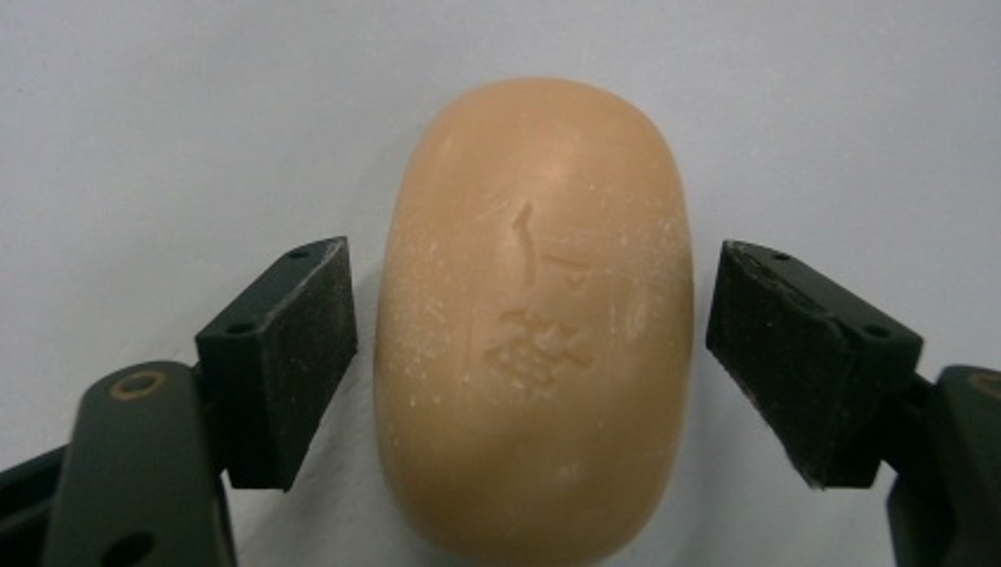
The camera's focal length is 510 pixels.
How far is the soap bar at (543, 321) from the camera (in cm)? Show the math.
True span ≈ 5.1 cm
Opposite edges: (378, 321), (690, 321)
Apparent span = 690 - 378 = 312 px
Depth = focal length × true span / apparent span = 510 × 5.1 / 312 = 8.3 cm
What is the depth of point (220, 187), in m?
0.12
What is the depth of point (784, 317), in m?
0.08
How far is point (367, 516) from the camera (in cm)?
10.6
